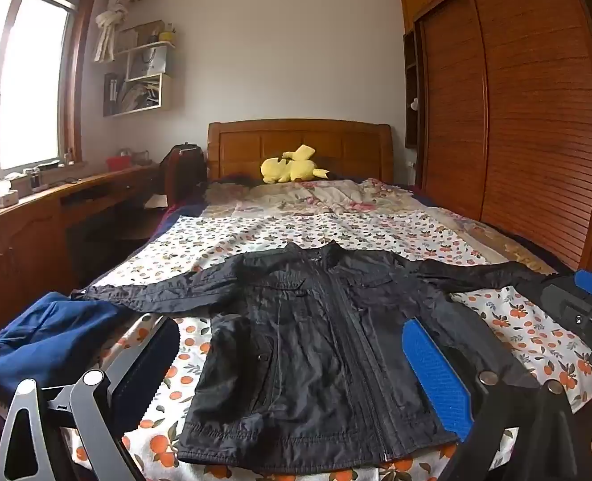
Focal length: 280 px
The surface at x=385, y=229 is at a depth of 1.08 m.
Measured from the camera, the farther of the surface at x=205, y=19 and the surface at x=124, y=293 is the surface at x=205, y=19.
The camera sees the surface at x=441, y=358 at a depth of 0.08 m.
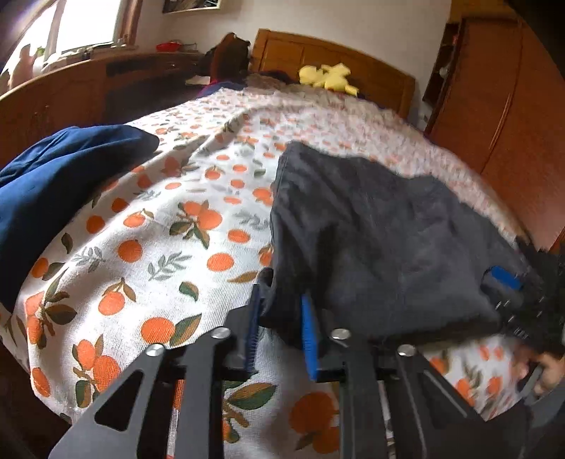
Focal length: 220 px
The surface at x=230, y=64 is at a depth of 1.01 m.
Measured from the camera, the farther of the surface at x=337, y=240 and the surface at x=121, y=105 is the surface at x=121, y=105.
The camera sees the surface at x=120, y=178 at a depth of 0.19 m.
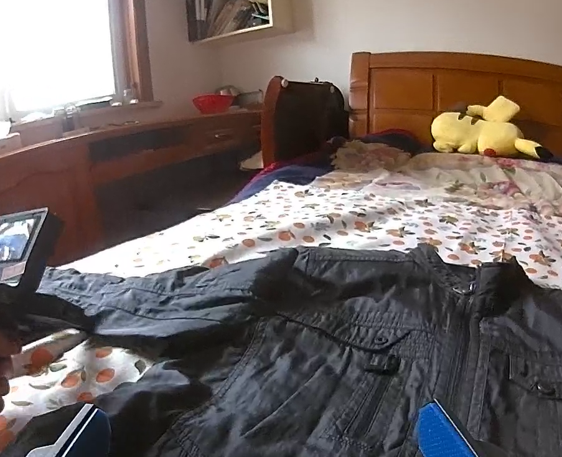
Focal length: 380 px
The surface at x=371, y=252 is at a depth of 0.52 m.
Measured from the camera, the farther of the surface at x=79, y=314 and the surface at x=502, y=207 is the surface at x=502, y=207.
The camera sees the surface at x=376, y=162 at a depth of 1.47 m.
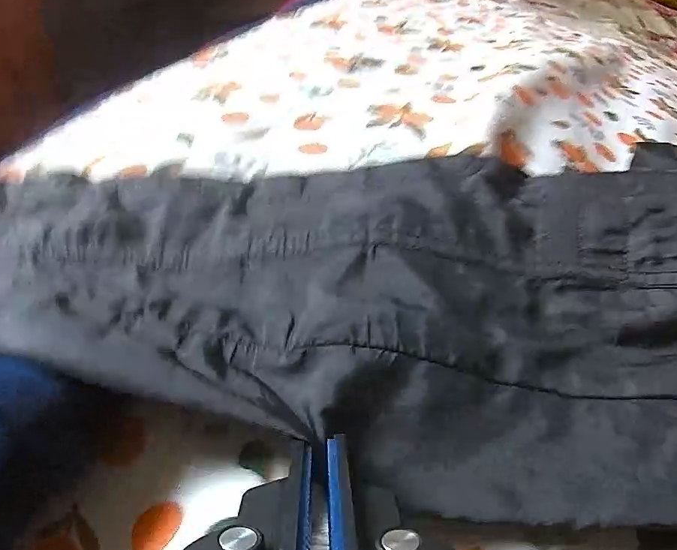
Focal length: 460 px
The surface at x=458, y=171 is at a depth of 0.21 m.
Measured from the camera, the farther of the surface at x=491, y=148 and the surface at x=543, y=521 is the surface at x=491, y=148.
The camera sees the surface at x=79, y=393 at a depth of 0.13 m.
